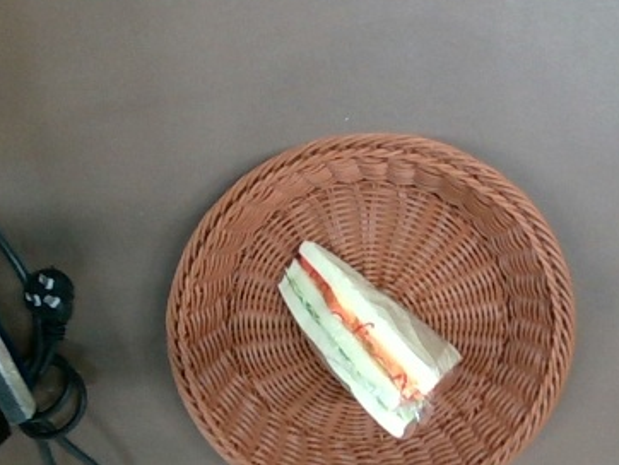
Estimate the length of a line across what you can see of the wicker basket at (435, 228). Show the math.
Actual span ~ 28.9 cm
Edges: (168, 323), (573, 323)
Apparent span = 573 - 168 = 405 px
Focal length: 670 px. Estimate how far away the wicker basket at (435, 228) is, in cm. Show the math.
Distance from the camera = focal length * actual span / apparent span = 670 * 28.9 / 405 = 47.8 cm
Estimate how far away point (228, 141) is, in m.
0.489
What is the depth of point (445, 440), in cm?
53.5
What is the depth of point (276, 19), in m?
0.465
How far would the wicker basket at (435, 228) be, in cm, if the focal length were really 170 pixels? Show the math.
Distance from the camera = focal length * actual span / apparent span = 170 * 28.9 / 405 = 12.1 cm
